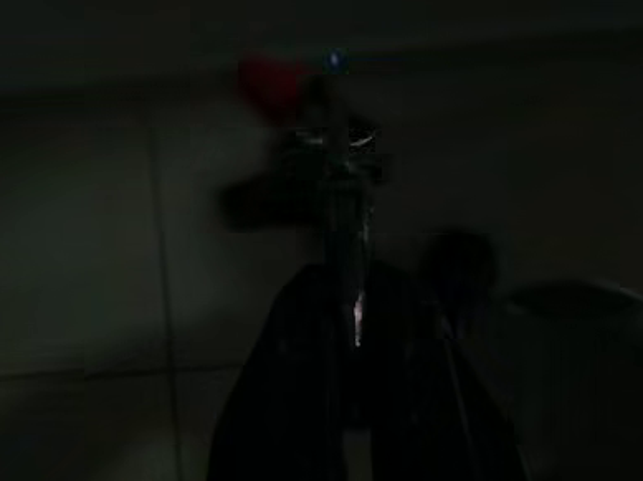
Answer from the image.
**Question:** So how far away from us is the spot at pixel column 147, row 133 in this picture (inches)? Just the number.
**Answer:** 25.8

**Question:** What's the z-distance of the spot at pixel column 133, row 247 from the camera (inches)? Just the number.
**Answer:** 26.1

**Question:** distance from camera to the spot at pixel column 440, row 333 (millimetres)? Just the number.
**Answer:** 84

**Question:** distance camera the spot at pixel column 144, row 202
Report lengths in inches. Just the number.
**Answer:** 25.9

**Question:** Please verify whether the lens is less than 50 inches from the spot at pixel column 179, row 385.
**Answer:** yes

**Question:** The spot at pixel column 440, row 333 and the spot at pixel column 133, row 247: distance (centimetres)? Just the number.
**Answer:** 61.4

